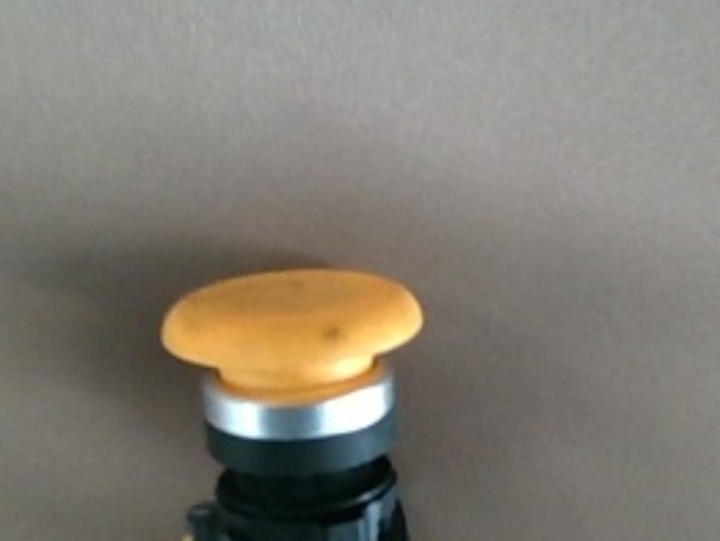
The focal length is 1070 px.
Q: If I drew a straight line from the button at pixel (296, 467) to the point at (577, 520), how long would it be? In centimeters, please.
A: About 6.1 centimeters
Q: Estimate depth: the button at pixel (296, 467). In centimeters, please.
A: About 15.6 centimeters
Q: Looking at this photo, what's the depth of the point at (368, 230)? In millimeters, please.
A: About 180 millimeters
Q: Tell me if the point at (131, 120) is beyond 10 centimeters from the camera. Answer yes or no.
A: Yes
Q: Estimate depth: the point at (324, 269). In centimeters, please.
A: About 18.0 centimeters
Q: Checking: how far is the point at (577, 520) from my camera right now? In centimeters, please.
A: About 18.9 centimeters
